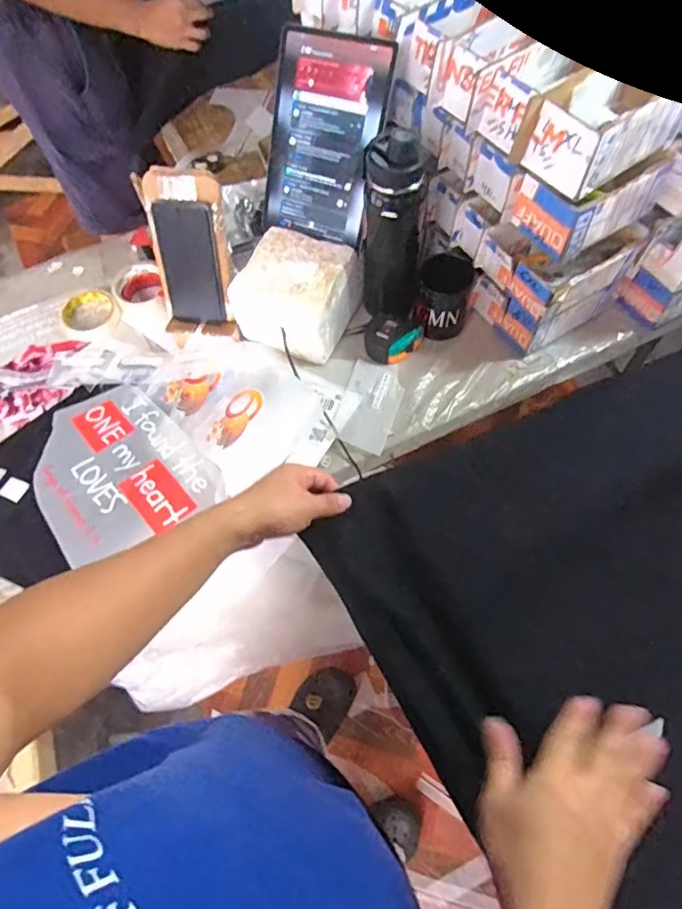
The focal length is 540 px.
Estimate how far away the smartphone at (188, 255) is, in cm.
75.6
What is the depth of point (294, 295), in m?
0.754
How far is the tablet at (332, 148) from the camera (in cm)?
74.7
